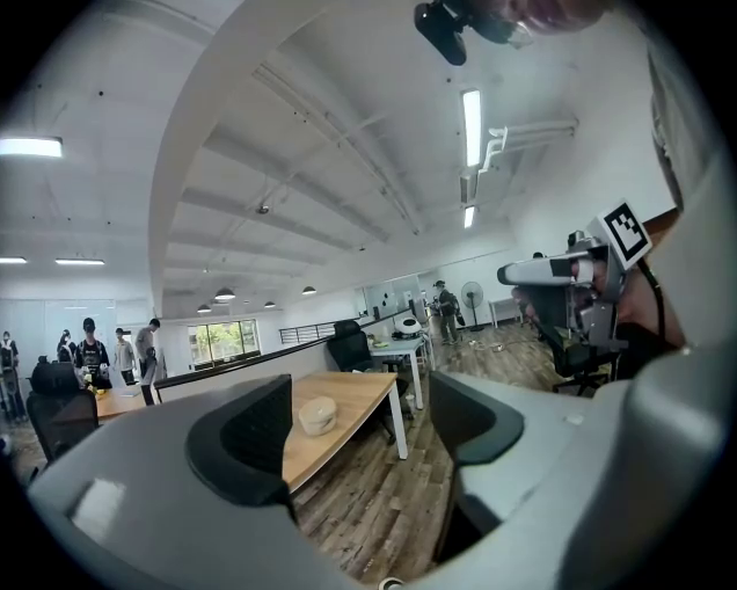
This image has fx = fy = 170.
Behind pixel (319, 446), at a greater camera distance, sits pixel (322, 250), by 5.9 metres.
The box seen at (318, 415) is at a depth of 0.7 metres.
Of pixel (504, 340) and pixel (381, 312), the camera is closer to pixel (504, 340).
